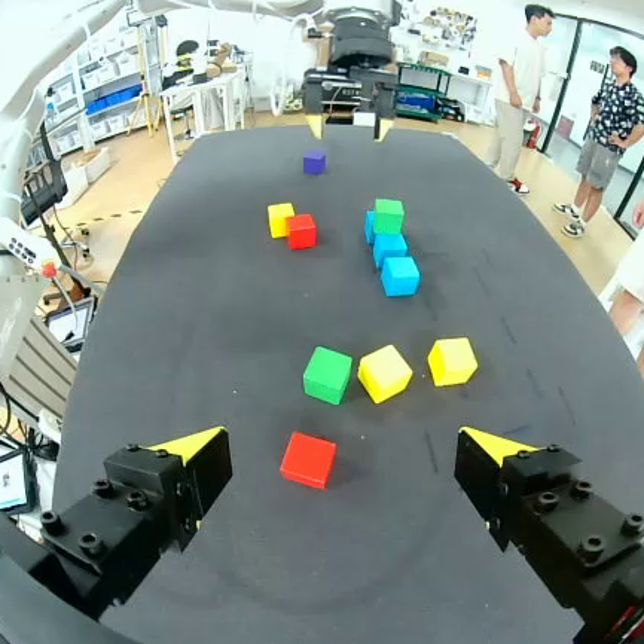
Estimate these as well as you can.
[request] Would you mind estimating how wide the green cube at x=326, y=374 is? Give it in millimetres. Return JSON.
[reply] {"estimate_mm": 32}
